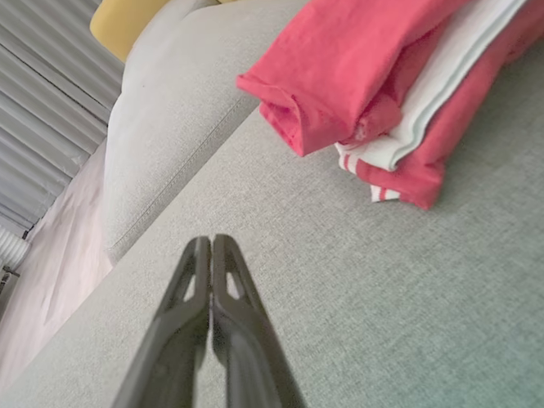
<question>camera to the spot at (145, 24) distance pls</question>
<answer>about 2520 millimeters</answer>
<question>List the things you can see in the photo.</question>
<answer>Folded red and white clothes, grey sofa, yellow cushion, curtain, floor, gripper</answer>
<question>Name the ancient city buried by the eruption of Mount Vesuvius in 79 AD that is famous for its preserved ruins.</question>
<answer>Pompeii</answer>
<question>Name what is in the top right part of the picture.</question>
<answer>A stack of folded clothes</answer>
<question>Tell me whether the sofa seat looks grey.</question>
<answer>Yes, the sofa seat looks grey.</answer>
<question>How much distance lies between the spot at (133, 307) and the spot at (319, 254), point to point?</question>
<answer>about 177 millimeters</answer>
